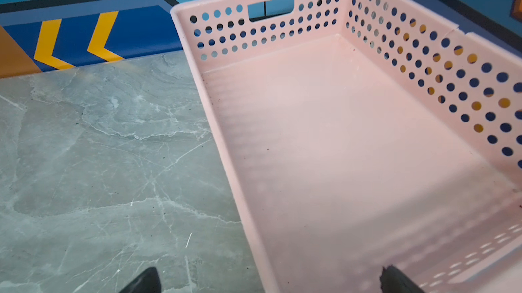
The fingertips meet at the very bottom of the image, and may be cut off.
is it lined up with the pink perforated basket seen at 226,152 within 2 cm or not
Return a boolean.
false
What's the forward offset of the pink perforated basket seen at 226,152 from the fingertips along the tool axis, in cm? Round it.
7 cm
